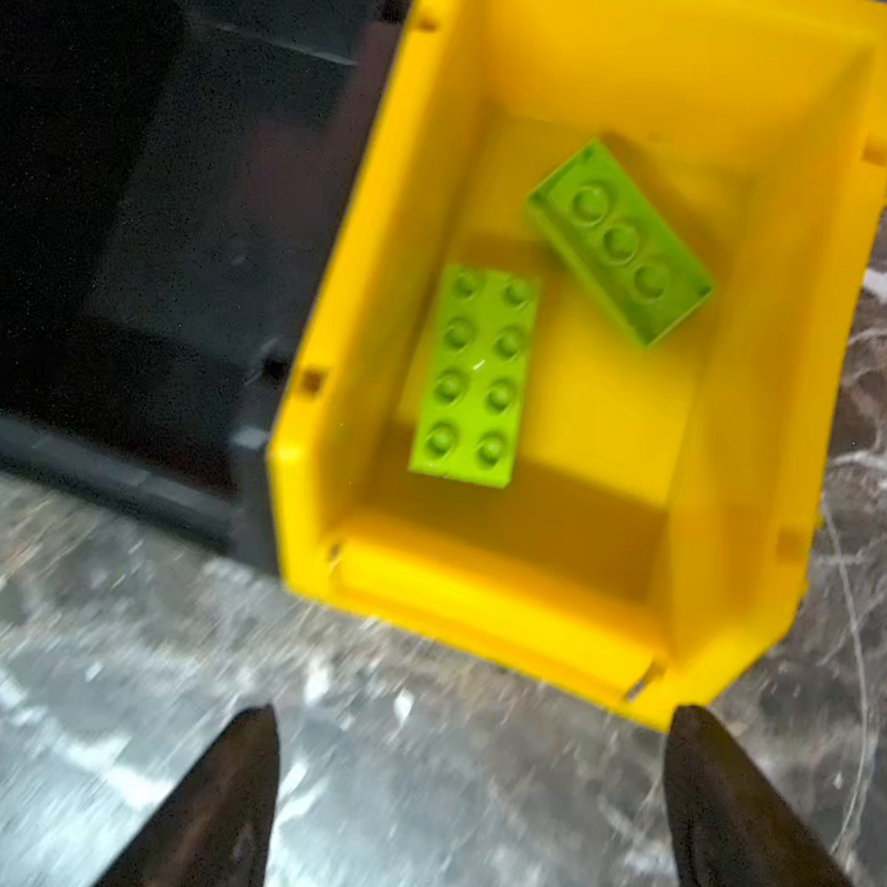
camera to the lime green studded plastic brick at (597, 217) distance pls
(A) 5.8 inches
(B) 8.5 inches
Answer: B
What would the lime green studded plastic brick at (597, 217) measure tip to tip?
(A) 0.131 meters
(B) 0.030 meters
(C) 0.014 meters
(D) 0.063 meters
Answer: D
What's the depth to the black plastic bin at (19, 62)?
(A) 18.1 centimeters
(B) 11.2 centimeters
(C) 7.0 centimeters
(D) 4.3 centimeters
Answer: A
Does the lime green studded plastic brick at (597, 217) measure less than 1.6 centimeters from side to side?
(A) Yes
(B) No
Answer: B
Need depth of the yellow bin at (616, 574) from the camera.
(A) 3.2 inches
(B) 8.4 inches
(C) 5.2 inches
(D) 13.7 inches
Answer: B
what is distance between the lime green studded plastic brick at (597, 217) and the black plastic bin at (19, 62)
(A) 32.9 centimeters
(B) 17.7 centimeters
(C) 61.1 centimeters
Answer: B
